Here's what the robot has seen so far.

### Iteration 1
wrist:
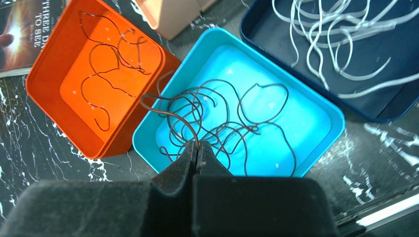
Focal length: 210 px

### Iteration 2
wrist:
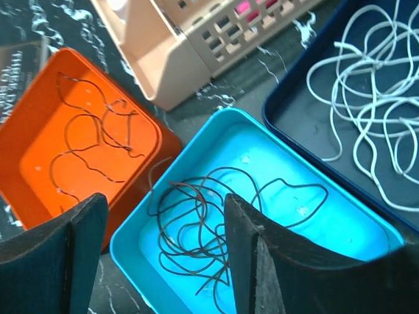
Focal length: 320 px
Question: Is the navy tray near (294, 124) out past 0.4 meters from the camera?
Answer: No

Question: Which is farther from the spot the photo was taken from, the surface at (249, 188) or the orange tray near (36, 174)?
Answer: orange tray near (36, 174)

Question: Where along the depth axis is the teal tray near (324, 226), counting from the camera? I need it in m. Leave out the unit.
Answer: 0.299

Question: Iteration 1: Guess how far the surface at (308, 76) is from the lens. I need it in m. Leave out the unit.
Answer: 0.263

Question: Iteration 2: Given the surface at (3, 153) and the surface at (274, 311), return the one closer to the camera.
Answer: surface at (274, 311)

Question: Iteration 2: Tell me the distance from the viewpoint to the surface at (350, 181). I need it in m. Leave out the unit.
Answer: 0.246

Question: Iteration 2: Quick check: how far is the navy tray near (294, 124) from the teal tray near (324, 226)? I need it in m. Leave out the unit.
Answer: 0.100

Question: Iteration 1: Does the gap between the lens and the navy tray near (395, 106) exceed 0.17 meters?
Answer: Yes

